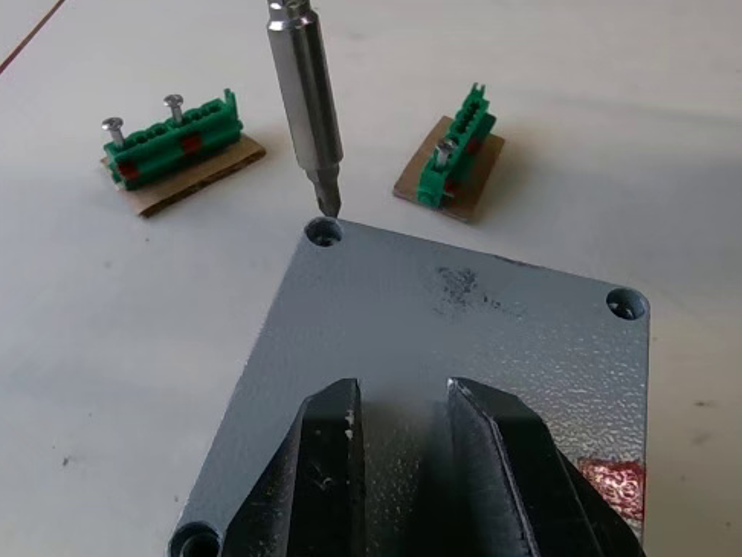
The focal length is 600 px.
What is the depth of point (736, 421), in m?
0.166
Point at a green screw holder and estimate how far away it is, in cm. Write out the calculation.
Location: (156, 151)
Edges: (110, 171), (237, 114)
Size in the image = √((237 − 110)² + (171 − 114)²) = 139 px
True size ≈ 4.7 cm
Distance from the camera = focal length × true size ÷ size in the image = 600 × 4.7 ÷ 139 = 20.3 cm
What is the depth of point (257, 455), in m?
0.100
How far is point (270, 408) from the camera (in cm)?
10.4
